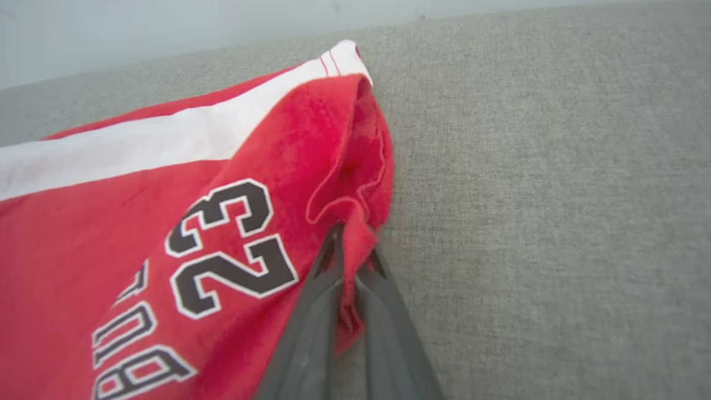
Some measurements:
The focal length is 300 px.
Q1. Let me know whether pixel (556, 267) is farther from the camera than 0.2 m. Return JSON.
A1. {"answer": false}

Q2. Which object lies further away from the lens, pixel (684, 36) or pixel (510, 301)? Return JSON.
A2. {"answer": "pixel (684, 36)"}

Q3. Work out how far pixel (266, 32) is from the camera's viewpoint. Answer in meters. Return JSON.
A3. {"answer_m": 0.346}

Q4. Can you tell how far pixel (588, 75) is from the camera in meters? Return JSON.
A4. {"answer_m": 0.123}

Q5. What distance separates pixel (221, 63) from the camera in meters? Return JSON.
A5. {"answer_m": 0.199}

